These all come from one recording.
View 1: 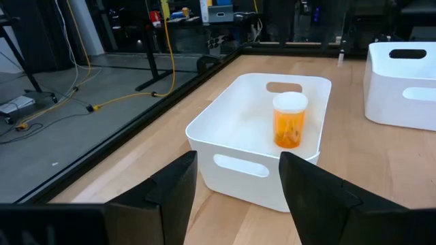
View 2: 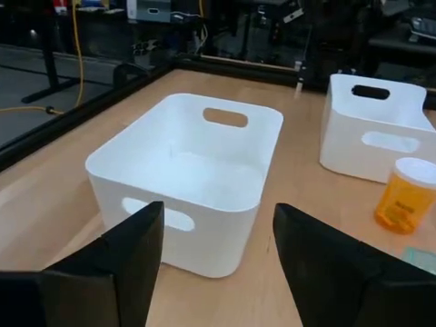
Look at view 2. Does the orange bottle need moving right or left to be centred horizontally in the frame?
left
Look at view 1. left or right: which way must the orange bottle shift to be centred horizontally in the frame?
left
